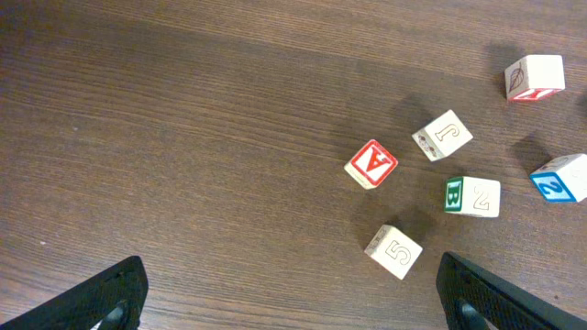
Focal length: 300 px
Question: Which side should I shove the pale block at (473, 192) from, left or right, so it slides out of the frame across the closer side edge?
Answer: Left.

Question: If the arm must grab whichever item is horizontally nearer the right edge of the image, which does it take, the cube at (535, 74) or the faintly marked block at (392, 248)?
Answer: The cube.

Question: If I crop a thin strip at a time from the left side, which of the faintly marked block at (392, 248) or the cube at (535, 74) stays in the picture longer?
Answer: The cube.

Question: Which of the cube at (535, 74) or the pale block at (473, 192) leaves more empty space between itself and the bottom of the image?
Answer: The cube.

